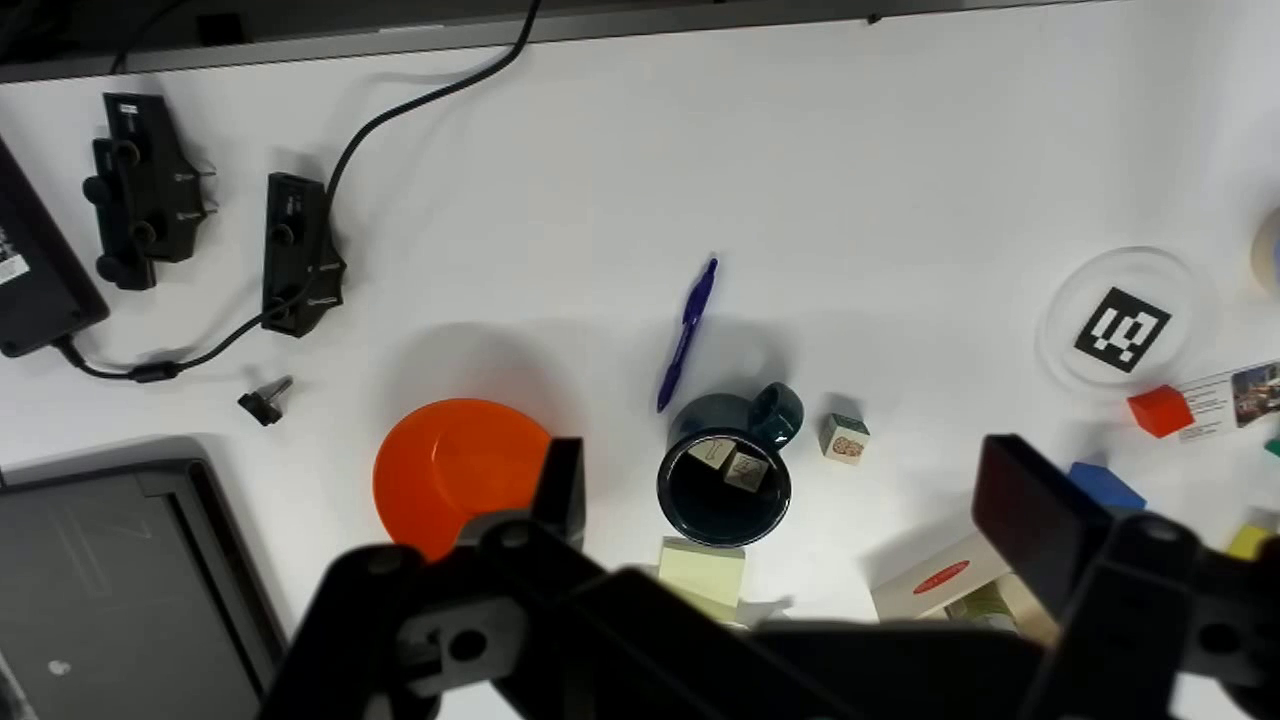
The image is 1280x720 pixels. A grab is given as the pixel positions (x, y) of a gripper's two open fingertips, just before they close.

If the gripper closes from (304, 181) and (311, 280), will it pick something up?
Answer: No

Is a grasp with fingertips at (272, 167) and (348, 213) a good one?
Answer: Yes

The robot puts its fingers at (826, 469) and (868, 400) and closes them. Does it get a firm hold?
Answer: Yes

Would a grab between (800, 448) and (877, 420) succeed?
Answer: No

